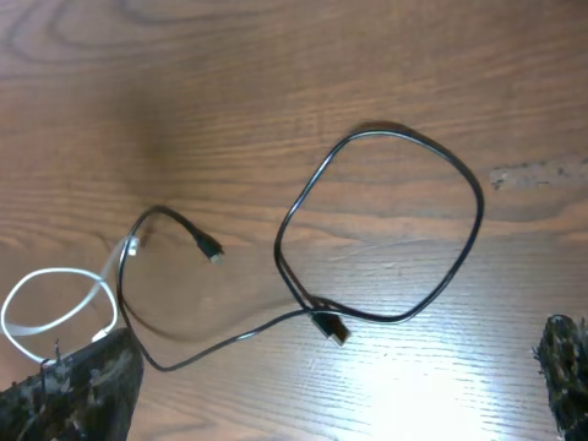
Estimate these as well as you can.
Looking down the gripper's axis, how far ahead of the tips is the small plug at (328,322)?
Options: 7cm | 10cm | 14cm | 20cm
20cm
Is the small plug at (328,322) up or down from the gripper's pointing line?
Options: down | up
down
